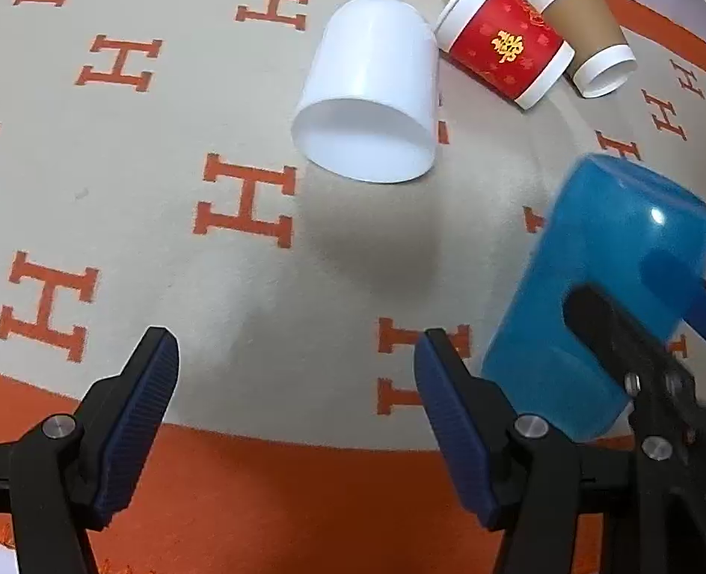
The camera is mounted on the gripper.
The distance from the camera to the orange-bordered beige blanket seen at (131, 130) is 219 millimetres.
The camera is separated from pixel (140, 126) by 221 millimetres.
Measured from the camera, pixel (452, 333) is 226 millimetres away.
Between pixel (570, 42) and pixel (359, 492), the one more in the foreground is pixel (359, 492).
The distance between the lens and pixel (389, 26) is 210 millimetres.
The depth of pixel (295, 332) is 209 millimetres.
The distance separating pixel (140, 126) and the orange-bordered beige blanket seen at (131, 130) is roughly 6 millimetres.
